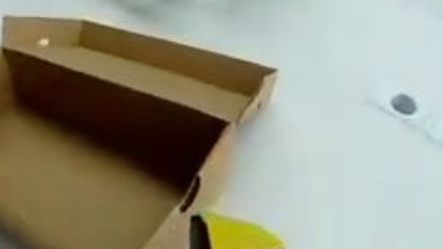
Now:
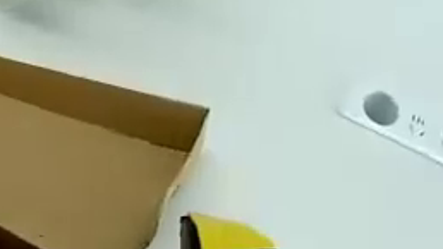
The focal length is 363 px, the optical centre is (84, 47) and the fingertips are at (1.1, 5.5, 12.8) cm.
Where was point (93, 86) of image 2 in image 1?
[189, 50]
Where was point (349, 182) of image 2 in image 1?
[375, 145]
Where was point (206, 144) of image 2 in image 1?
[272, 98]
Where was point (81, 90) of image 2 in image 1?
[180, 52]
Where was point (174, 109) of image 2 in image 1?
[248, 67]
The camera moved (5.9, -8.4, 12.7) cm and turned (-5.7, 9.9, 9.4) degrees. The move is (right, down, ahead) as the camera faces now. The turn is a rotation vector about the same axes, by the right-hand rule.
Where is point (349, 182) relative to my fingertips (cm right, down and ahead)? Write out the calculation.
In image 1: (375, 145)
Lens distortion: too large to triangulate
Depth ≈ 21.8 cm
Right of the camera ≈ 21.1 cm
Down from the camera ≈ 10.8 cm
From the fingertips = (right, down, depth) − fingertips = (21.1, 10.8, 21.8) − (1.1, 5.5, 12.8) = (20.0, 5.3, 9.0) cm
Is that point where the fingertips would close? no
